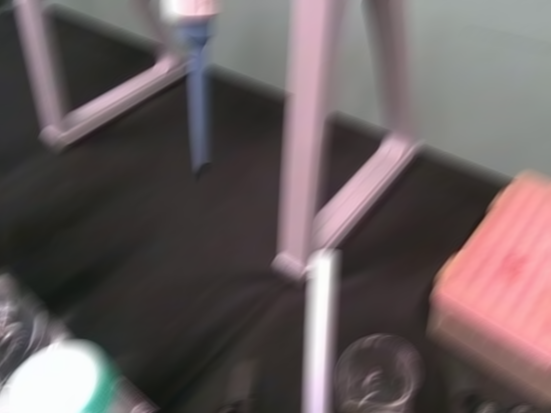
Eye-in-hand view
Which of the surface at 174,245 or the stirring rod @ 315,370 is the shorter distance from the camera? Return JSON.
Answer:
{"estimate": "stirring rod @ 315,370"}
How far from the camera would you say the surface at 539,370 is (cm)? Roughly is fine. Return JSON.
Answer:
{"estimate_cm": 24}
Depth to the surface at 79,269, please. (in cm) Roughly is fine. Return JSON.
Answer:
{"estimate_cm": 37}
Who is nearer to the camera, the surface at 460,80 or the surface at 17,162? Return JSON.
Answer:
{"estimate": "surface at 17,162"}
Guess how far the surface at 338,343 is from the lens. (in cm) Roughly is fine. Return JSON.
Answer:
{"estimate_cm": 30}
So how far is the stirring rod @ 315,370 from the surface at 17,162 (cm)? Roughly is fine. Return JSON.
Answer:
{"estimate_cm": 42}
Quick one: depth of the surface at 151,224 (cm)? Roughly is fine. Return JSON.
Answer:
{"estimate_cm": 39}
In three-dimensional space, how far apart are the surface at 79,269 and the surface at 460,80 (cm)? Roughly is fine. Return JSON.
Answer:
{"estimate_cm": 54}
